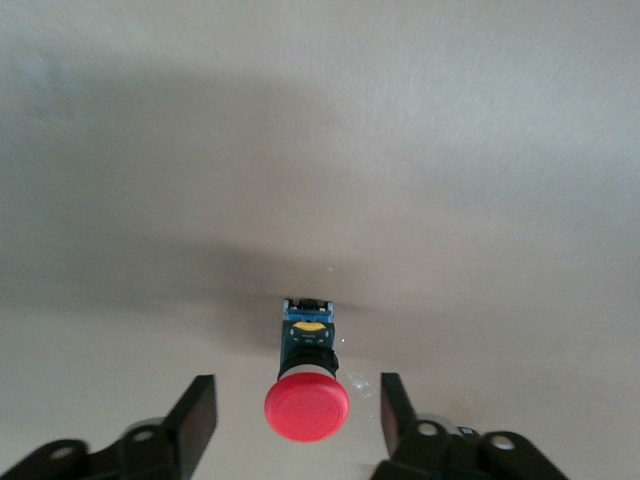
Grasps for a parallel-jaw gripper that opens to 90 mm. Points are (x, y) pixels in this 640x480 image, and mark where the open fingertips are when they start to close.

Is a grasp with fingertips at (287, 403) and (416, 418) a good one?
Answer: No

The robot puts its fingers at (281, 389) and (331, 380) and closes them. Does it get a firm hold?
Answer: No

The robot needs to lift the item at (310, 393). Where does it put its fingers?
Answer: [[247, 369], [362, 366]]

